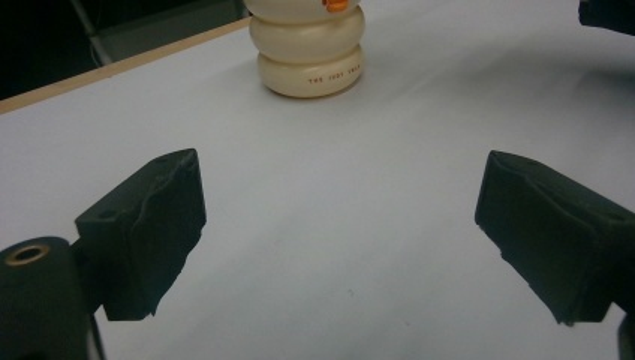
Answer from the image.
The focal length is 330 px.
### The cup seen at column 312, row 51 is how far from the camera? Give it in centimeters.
approximately 26.4 cm

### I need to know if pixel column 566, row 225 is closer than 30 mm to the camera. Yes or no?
no

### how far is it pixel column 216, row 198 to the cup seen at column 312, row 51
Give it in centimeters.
approximately 14.1 cm

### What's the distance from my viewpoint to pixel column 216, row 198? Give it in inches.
approximately 8.5 in

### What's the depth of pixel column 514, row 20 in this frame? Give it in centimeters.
approximately 41.5 cm

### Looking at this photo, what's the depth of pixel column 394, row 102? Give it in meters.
approximately 0.288 m

